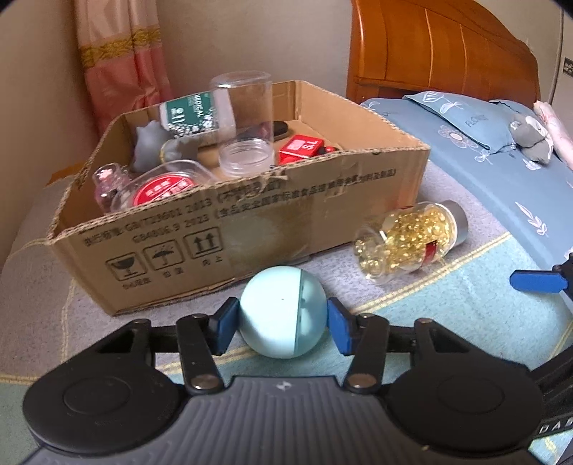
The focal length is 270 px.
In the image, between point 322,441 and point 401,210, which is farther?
point 401,210

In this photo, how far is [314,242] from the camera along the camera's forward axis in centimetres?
17.9

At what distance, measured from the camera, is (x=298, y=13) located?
2.417ft

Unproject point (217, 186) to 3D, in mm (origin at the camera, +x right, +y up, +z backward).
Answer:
(-32, 26, -124)

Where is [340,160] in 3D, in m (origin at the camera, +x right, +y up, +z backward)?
(0.031, 0.044, -0.139)

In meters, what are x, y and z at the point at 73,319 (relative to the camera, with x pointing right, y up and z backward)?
(-0.158, -0.060, -0.148)

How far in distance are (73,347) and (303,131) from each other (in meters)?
0.34

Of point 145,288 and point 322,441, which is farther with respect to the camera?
point 145,288

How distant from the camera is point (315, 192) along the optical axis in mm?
149

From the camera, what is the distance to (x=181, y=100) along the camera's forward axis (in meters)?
0.26

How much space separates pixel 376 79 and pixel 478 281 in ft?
3.04

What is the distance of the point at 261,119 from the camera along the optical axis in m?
0.20

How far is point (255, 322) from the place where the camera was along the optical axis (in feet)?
0.42

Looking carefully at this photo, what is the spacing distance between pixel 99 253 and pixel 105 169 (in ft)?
0.28

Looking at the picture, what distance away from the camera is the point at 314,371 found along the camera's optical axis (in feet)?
0.45

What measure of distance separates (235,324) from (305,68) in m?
1.08

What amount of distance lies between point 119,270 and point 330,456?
14.0 cm

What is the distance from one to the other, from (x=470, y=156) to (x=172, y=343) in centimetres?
80.5

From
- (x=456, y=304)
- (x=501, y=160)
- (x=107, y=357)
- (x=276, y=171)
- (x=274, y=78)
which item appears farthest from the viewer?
(x=274, y=78)

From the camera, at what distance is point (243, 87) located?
17.8 cm

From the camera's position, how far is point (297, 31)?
794 mm

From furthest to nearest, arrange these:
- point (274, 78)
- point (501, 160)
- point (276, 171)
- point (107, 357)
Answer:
point (274, 78), point (501, 160), point (276, 171), point (107, 357)

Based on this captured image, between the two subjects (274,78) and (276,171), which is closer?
(276,171)
